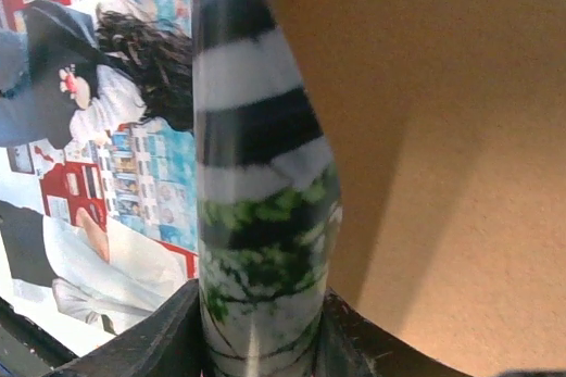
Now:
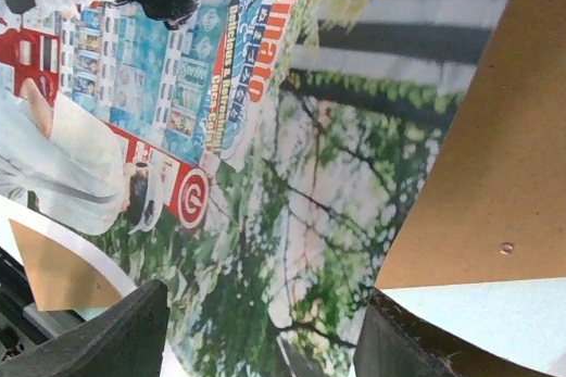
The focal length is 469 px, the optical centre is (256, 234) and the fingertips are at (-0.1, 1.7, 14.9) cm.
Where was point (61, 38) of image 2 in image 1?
[99, 165]
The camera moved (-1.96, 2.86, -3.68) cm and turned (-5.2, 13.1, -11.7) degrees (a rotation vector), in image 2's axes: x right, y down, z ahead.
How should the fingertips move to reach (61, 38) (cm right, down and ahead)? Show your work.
In image 1: (99, 165)
Lens distortion: small
With the camera's turn undone = (99, 165) rotated by (5.2, -13.1, 11.7) degrees = (-12, 64)
Disparity in x = -12 - 61 = -73 px
Pixels from centre = -12 - 256 = -268 px
Depth = (focal length · move right - pixels from centre · move ahead) / disparity = (469 · (-1.96) - (-268) · (-3.68)) / (-73) = (-919.24 - 986.24) / (-73) = -1905.48 / (-73) = 26.1 cm
Right of the camera ≈ -11.0 cm
Down from the camera ≈ -11.0 cm
Offset = (right, down, depth) - fingertips = (-11.0, -11.0, 26.1) - (-0.1, 1.7, 14.9) = (-10.9, -12.7, 11.2) cm
Between the fingers? no
